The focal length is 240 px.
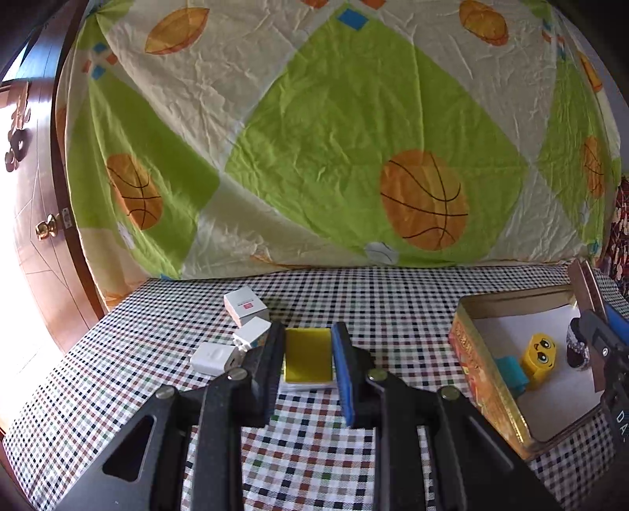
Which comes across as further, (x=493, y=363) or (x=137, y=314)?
(x=137, y=314)

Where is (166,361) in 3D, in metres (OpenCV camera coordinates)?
(-0.178, 0.117, 0.251)

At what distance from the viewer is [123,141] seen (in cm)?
30.8

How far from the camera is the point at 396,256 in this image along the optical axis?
0.39 metres

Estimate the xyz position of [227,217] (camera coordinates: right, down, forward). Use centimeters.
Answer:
(-13.6, -8.7, 38.6)

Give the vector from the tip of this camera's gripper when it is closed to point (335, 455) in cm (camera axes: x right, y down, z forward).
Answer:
(2.2, 11.2, 1.6)

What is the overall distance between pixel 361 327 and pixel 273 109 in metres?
0.32

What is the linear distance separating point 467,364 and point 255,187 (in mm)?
369

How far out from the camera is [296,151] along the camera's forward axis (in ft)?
1.02

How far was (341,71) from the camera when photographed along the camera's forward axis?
252 millimetres

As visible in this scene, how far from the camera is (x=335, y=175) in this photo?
325 mm

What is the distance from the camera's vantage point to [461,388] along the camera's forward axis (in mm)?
179

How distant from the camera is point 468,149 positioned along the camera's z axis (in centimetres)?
27.7

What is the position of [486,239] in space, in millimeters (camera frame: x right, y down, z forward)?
(313, -52, 335)

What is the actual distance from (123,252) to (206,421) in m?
0.56

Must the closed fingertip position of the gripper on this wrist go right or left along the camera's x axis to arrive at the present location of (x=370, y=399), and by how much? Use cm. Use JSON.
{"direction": "right", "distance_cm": 2.2}

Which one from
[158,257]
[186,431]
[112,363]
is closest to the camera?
[186,431]

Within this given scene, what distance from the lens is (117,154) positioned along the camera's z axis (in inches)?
12.46

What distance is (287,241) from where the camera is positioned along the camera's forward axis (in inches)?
15.97

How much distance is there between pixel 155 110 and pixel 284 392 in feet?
1.61

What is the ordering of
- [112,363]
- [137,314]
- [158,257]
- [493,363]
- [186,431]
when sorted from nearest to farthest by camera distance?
[186,431], [493,363], [112,363], [137,314], [158,257]

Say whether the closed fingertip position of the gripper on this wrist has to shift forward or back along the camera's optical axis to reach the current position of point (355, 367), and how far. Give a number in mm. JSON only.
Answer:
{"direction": "back", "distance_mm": 46}

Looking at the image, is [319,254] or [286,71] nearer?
[286,71]

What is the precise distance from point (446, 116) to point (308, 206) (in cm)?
26.2

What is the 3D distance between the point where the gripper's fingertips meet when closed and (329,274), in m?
0.28

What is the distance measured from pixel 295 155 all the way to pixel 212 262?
0.24 meters

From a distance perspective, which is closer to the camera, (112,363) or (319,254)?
(112,363)
